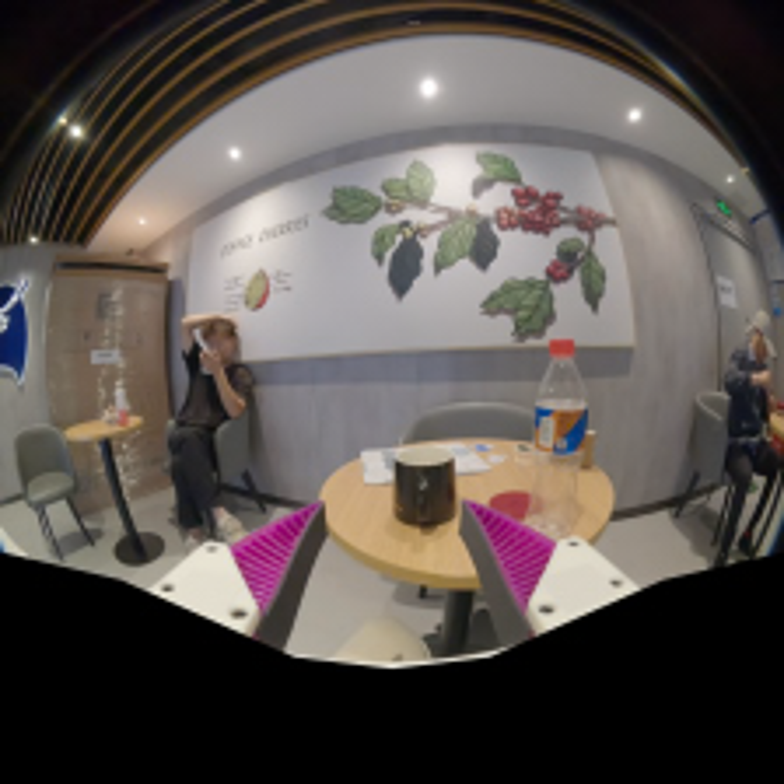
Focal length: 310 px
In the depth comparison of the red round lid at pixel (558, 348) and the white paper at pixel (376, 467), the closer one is the red round lid.
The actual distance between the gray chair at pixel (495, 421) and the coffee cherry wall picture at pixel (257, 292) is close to 160 centimeters.
